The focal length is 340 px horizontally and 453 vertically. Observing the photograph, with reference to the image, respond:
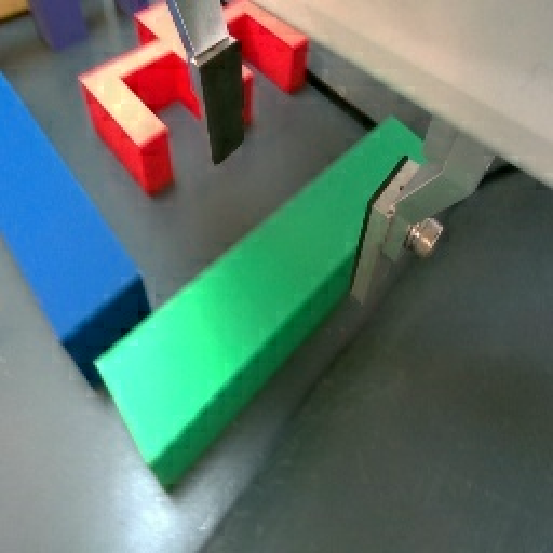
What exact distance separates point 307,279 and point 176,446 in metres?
0.075

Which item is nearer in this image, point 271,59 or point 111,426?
point 111,426

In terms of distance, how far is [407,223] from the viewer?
0.347ft

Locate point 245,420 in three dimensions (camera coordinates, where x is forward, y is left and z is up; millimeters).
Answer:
(160, 12, -51)

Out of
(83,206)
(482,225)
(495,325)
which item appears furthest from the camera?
(482,225)

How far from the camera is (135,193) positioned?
0.217 meters

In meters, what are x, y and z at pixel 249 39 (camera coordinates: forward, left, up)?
(0.284, 0.018, 0.150)

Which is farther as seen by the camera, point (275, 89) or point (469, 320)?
point (275, 89)

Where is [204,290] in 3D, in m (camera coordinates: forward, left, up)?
(0.147, 0.029, -0.005)

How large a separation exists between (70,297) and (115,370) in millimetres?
34

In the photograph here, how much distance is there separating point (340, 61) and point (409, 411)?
0.731ft

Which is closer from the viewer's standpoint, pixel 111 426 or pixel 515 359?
pixel 515 359

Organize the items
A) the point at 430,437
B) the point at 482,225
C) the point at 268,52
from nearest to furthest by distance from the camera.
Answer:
the point at 430,437 → the point at 482,225 → the point at 268,52

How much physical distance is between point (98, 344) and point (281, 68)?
0.697ft

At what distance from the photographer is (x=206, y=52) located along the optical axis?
0.448 feet

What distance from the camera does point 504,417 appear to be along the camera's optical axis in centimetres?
10.7

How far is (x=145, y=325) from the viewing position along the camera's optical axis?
0.137 m

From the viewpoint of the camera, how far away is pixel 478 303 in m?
0.149

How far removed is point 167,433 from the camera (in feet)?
0.392

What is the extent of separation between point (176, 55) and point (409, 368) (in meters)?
0.218

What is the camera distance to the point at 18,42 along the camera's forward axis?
279 millimetres

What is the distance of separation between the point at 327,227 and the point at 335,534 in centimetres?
10.2

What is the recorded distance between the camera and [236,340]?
0.138m
